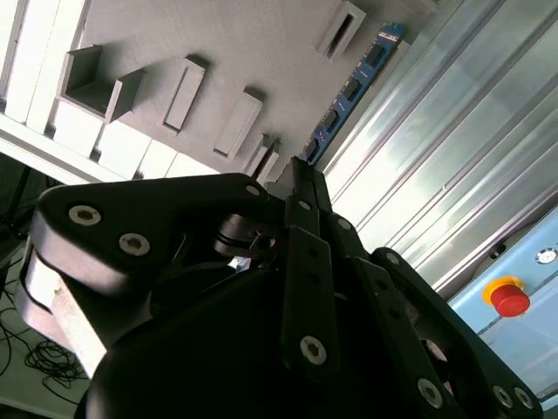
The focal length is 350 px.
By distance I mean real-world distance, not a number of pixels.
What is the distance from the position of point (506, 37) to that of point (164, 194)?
0.910 feet

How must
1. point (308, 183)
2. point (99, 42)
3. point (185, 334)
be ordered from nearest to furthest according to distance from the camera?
1. point (185, 334)
2. point (308, 183)
3. point (99, 42)

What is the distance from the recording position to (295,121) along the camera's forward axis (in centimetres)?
27.5

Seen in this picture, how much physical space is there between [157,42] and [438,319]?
25.0cm

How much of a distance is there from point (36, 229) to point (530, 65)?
32.4 centimetres

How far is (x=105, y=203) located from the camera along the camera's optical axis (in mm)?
78

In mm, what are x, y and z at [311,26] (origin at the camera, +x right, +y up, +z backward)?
(24, 127, -240)

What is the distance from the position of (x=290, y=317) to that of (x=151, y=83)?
0.246 metres

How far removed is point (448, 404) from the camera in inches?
2.62

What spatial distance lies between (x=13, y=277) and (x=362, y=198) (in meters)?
1.556

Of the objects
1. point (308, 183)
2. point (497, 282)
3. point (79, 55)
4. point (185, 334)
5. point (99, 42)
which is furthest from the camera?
point (497, 282)

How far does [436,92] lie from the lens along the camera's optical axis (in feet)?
0.877

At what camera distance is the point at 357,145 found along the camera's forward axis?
0.952 ft

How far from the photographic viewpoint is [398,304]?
0.297 ft

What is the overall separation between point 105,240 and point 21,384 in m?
2.180

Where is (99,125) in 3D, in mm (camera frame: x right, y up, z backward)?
(-149, 69, -287)

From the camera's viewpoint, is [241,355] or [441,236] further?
[441,236]

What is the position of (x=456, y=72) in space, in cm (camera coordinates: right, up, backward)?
(13.5, 10.3, -25.9)

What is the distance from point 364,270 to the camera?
0.323 ft

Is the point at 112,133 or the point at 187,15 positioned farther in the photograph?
the point at 112,133

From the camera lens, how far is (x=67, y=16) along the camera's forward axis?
0.245m

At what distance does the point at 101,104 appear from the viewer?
246 millimetres
